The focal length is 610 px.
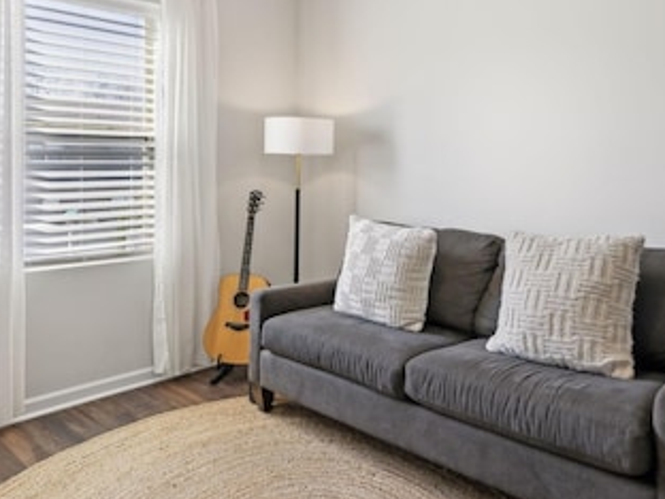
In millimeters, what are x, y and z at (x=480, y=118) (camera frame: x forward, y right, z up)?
(3144, 789, 704)

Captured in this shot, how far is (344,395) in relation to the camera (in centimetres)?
266

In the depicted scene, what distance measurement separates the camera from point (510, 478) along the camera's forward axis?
6.91 feet

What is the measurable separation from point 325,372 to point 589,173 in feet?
4.92

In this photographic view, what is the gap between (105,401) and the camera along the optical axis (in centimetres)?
331

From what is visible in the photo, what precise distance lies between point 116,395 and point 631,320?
8.39 feet

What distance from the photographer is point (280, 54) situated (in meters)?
4.02

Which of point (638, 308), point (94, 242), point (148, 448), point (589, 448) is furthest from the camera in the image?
point (94, 242)

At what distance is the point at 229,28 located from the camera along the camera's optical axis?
371 centimetres

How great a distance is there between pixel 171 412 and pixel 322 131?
171 centimetres

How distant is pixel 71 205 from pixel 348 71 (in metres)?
1.82

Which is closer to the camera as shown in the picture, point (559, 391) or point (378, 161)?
point (559, 391)

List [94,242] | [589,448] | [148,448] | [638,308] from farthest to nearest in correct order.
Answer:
[94,242]
[148,448]
[638,308]
[589,448]

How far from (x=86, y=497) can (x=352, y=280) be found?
1.38m

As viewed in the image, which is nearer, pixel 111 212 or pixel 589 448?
pixel 589 448

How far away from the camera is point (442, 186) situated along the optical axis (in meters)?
3.37

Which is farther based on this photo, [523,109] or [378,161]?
[378,161]

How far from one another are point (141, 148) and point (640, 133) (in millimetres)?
2544

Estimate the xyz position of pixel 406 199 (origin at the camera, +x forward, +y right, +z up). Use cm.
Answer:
(356, 44, 31)

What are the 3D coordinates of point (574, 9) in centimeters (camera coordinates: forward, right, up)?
(271, 114, 113)

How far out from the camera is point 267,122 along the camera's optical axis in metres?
3.59

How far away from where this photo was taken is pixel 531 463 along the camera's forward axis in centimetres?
204

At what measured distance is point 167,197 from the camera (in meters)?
3.43
